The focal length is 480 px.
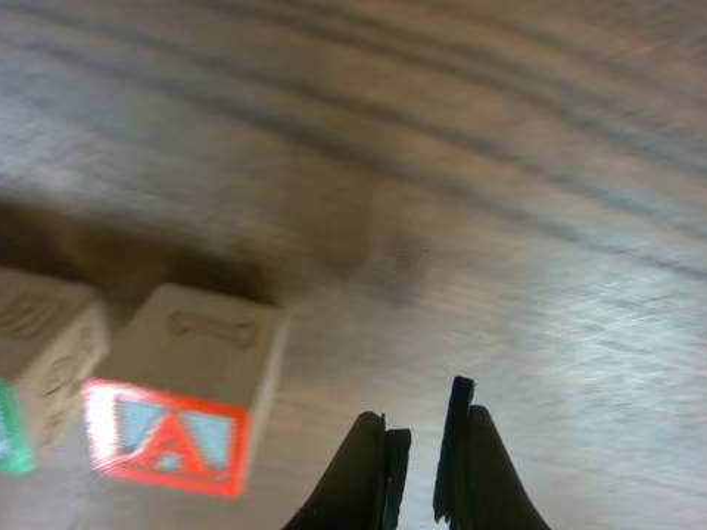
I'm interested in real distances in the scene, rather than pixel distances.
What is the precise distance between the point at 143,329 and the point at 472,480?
0.235 feet

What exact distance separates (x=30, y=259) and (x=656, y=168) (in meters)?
0.135

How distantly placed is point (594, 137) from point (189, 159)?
7.7 centimetres

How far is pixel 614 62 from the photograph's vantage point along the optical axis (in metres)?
0.078

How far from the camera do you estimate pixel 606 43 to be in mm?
76

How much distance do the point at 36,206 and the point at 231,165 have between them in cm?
4.5

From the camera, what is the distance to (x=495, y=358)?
116 mm

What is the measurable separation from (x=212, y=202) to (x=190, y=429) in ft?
0.148

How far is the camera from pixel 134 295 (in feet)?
0.383

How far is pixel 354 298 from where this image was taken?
0.362 feet

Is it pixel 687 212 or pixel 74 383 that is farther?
pixel 74 383

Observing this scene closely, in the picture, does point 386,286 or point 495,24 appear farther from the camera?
point 386,286

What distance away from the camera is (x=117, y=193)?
10.2cm

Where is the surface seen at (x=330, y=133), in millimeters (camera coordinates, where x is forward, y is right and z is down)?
(90, -4, -25)

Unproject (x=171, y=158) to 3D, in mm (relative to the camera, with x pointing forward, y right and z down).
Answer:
(97, -35, -21)

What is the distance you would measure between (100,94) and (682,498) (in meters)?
0.188

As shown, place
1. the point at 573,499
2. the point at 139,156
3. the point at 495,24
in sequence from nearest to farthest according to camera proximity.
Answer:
the point at 495,24 → the point at 139,156 → the point at 573,499

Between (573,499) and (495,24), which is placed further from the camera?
(573,499)

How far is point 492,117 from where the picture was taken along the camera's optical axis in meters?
0.085

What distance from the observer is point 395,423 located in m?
0.132

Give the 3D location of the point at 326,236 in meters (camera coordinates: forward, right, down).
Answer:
(0.102, -0.006, -0.006)

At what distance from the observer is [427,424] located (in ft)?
0.432

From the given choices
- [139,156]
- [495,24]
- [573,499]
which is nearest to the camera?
[495,24]
